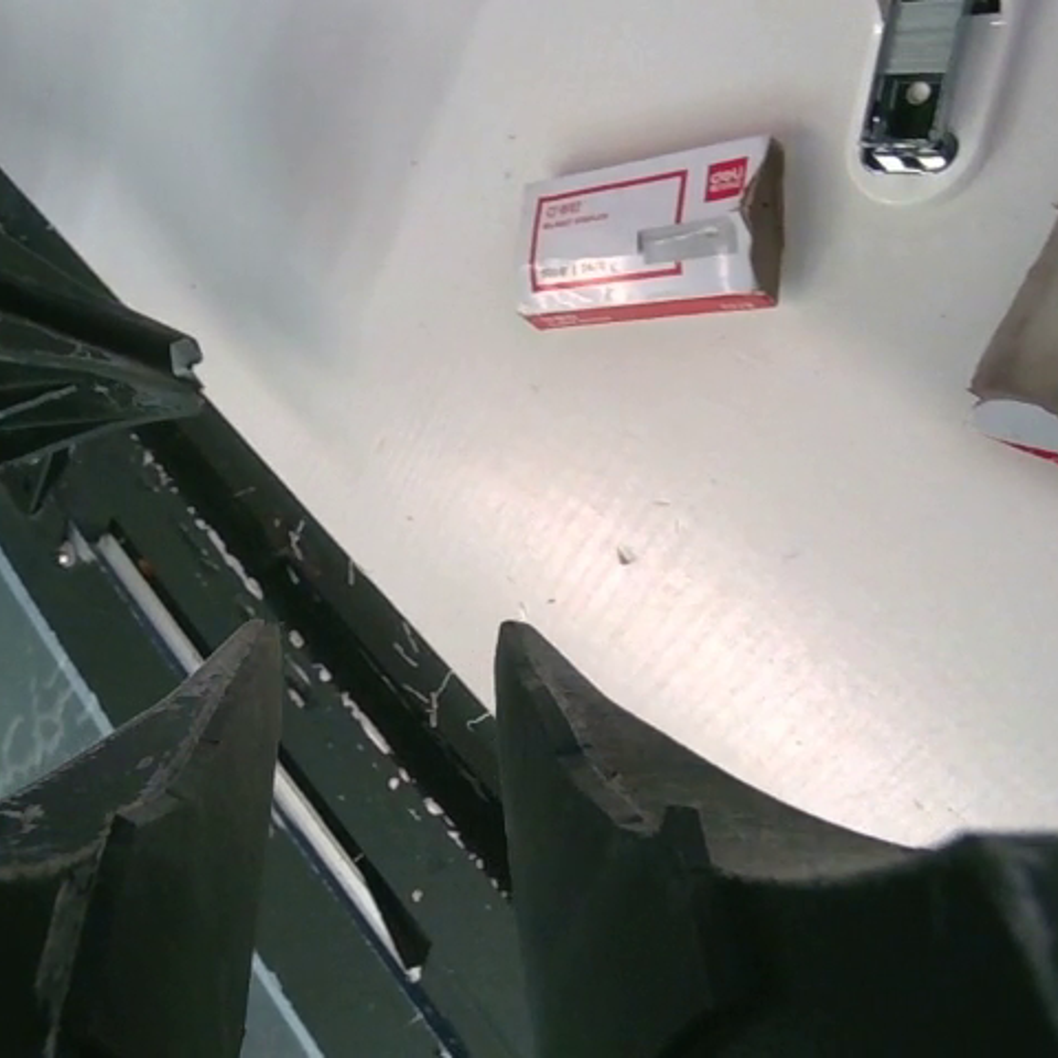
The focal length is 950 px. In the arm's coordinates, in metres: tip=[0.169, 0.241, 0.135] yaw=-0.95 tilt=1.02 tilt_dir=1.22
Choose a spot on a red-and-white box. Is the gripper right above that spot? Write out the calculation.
Red-and-white box: pixel (653, 241)
Spot straight below the gripper: (725, 554)
Offset right in the image ≈ -0.014 m
Offset up in the image ≈ 0.079 m
Image right, in the arm's axes = (cos(yaw), sin(yaw)) = (cos(-0.95), sin(-0.95)) = (0.582, -0.813)
Image up, in the arm's axes = (-sin(yaw), cos(yaw)) = (0.813, 0.582)
Move = offset right * image right + offset up * image up = -0.014 * (0.582, -0.813) + 0.079 * (0.813, 0.582) = (0.056, 0.057) m
Goal = tip + move = (0.169, 0.241) + (0.056, 0.057) = (0.225, 0.298) m
Length of the move = sqrt(0.056^2 + 0.057^2) = 0.080 m
Lined up (within 0.02 m)? 0.080 >= 0.02, so no
